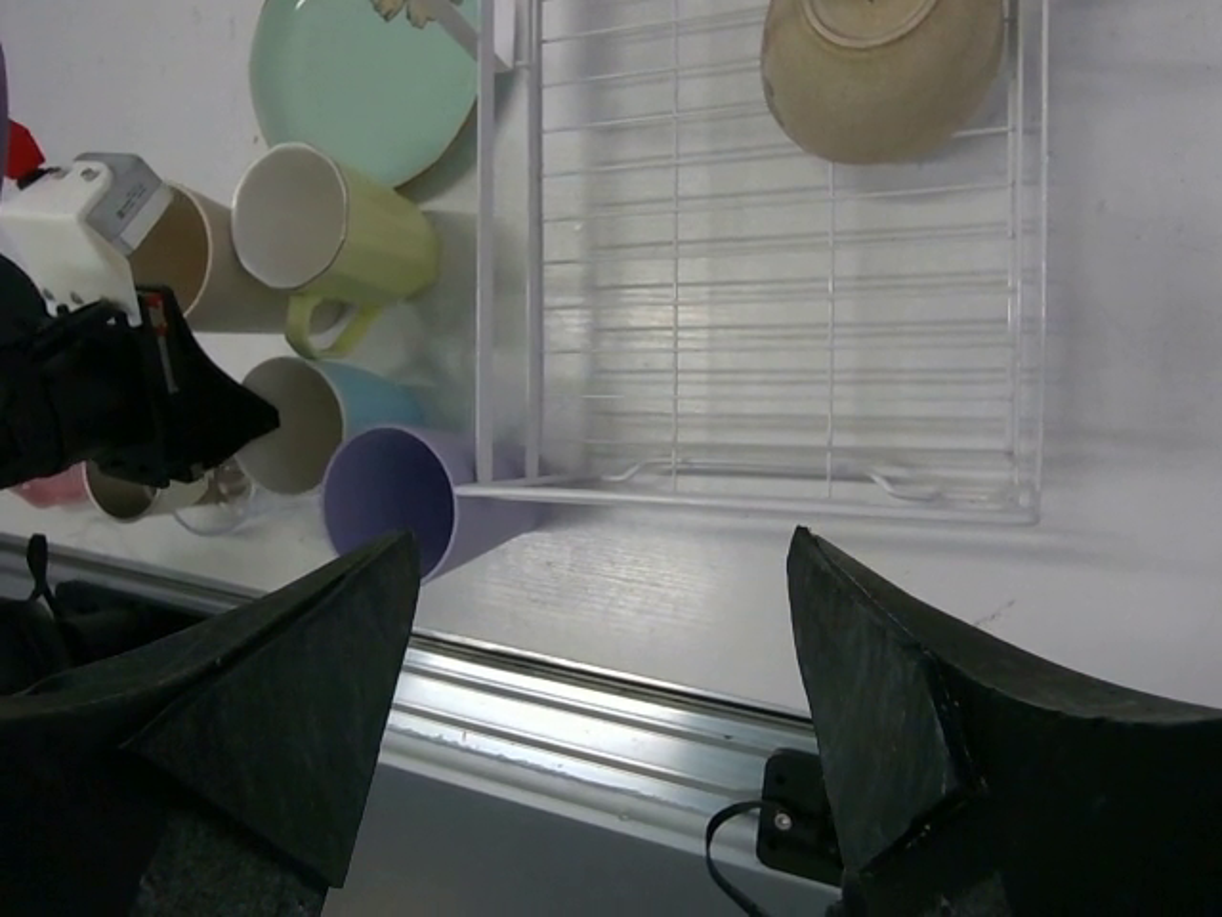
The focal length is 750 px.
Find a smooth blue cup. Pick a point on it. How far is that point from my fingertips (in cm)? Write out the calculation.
Where the fingertips would meet: at (599, 548), depth ≈ 14.9 cm
Smooth blue cup: at (329, 402), depth ≈ 46.5 cm
Ahead = object depth − fingertip depth = 46.5 − 14.9 = 31.6 cm
Right of the fingertips ≈ -17.9 cm
Down from the fingertips ≈ -5.1 cm
Straight-line distance = √(ahead² + right² + down²) = √(31.6² + (-17.9)² + (-5.1)²) = 36.7 cm
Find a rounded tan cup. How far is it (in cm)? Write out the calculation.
Pixel: (871, 81)
Edges: (764, 82), (991, 82)
Size in pixels = 991 − 764 = 227 px
Physical size ≈ 10.6 cm
Depth = focal length × physical size ÷ size in pixels = 750 × 10.6 ÷ 227 = 35.0 cm
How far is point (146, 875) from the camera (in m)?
0.069
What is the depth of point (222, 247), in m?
0.428
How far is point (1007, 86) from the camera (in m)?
0.403
